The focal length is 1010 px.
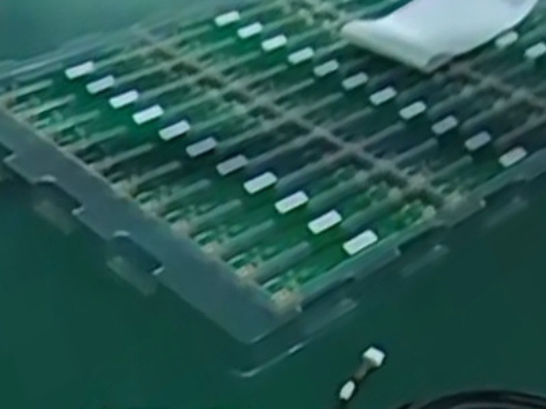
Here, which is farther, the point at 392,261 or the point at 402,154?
the point at 402,154

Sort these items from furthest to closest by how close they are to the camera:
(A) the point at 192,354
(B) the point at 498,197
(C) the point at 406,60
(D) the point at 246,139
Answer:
(C) the point at 406,60, (D) the point at 246,139, (B) the point at 498,197, (A) the point at 192,354

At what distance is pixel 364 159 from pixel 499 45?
0.25 metres

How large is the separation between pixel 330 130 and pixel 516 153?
15.8cm

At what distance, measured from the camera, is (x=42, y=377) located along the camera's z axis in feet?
2.32

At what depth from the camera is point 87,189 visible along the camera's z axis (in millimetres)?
785

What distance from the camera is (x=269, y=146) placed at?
2.825 feet

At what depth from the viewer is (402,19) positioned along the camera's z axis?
3.341 ft

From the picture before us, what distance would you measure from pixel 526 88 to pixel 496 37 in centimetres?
9.0

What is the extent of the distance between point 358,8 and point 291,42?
9.4 cm

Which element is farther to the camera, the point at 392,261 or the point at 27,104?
the point at 27,104

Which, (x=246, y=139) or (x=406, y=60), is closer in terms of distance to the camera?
(x=246, y=139)

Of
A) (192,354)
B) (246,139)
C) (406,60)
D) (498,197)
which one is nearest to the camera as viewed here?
(192,354)

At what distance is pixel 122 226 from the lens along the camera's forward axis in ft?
2.44

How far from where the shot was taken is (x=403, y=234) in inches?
29.47

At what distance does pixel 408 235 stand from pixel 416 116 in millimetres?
190

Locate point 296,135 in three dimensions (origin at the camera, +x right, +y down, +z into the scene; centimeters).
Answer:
(2.0, -5.9, 87.4)

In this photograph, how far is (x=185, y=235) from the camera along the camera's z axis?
74.5 centimetres

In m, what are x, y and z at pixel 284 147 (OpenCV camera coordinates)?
(0.010, -0.048, 0.858)

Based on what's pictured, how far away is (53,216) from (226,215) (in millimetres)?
132

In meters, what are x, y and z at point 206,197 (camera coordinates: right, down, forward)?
(-0.052, -0.005, 0.795)

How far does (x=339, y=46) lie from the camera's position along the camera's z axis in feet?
3.27

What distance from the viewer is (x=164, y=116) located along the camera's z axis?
2.957ft
